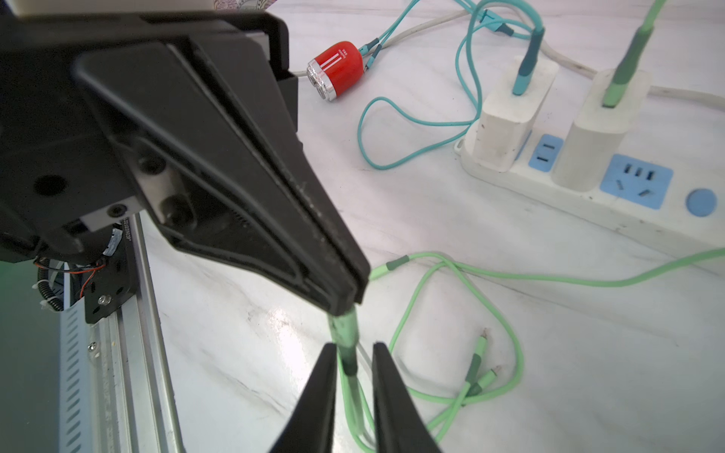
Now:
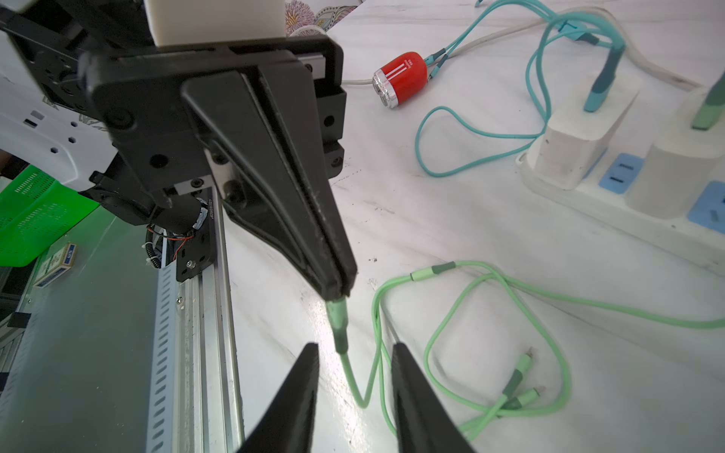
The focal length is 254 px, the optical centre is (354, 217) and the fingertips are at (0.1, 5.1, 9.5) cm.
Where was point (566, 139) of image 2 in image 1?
[500, 123]
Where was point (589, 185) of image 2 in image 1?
[520, 166]
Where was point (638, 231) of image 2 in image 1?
[563, 205]
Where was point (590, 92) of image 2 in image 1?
[517, 75]
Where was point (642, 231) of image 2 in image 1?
[566, 204]
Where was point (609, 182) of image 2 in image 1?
[537, 162]
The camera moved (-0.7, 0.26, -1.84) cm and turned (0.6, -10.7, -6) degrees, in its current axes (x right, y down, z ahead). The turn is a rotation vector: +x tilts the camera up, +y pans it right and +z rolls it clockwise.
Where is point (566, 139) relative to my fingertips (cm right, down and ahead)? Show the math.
In image 1: (500, 123)
Lens distortion: small, but non-square pixels can throw off triangulation
Estimated depth: about 16.9 cm
Right of the camera: about 14.2 cm
Down from the camera: about -4.8 cm
From the fingertips = (right, down, depth) - fingertips = (14.2, -4.8, 16.9) - (0.1, 5.1, 9.5) = (14.1, -9.9, 7.4) cm
Would the fingertips close on that exact spot? no
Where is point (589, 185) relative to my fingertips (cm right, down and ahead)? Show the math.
In image 1: (520, 166)
Lens distortion: small
Without the rotation = (520, 166) rotated by (-0.6, 10.7, 6) degrees = (603, 184)
Parallax in x = 603 - 589 = 14 px
Pixels from centre = 603 - 354 = 249 px
Depth = (focal length * move right - pixels from centre * move ahead) / parallax = (254 * (-0.7) - 249 * (-1.84)) / 14 = (-177.8 - (-458.16)) / 14 = 280.36 / 14 = 20.0 cm
Right of the camera: about 18.6 cm
Down from the camera: about -2.3 cm
From the fingertips = (right, down, depth) - fingertips = (18.6, -2.3, 20.0) - (0.1, 5.1, 9.5) = (18.5, -7.4, 10.5) cm
Would the fingertips close on that exact spot? no
